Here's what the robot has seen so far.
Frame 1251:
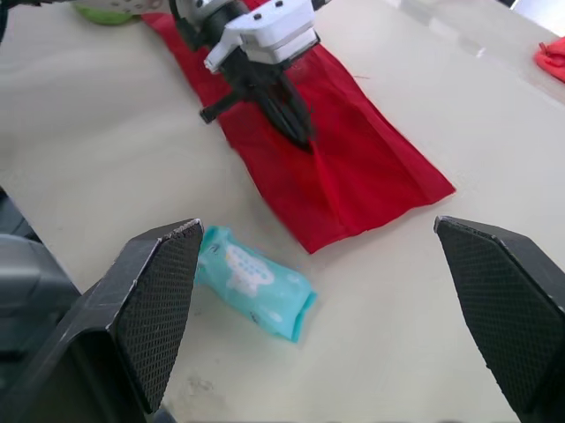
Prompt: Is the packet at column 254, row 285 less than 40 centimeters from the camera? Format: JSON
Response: {"value": true}

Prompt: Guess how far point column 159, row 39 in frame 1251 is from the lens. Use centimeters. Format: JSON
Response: {"value_cm": 39.7}

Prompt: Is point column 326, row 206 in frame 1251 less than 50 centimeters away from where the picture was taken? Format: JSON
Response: {"value": true}

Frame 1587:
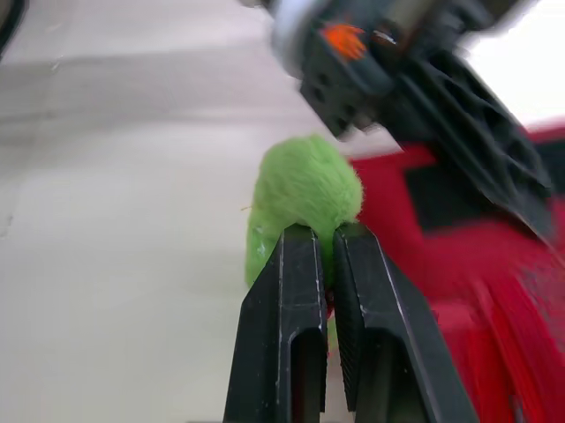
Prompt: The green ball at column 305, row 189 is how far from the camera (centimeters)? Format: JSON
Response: {"value_cm": 9.2}

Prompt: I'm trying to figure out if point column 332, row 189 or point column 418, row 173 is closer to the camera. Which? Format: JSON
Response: {"value": "point column 332, row 189"}

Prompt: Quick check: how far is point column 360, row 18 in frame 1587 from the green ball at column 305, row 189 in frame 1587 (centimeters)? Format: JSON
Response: {"value_cm": 5.9}

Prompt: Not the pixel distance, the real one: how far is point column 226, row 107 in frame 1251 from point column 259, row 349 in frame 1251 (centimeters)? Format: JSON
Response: {"value_cm": 19.9}

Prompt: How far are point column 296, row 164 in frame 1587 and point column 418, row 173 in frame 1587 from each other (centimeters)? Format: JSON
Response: {"value_cm": 4.3}

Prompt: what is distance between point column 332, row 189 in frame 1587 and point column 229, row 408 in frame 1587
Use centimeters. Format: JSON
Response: {"value_cm": 5.7}

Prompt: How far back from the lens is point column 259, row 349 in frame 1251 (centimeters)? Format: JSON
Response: {"value_cm": 24.3}

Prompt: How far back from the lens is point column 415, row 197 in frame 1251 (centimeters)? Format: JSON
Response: {"value_cm": 32.4}

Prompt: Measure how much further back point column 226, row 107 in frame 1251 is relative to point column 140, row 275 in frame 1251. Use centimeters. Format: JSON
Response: {"value_cm": 23.4}

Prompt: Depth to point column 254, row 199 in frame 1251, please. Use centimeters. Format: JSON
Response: {"value_cm": 30.6}

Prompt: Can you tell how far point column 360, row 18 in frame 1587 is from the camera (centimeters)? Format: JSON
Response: {"value_cm": 10.6}

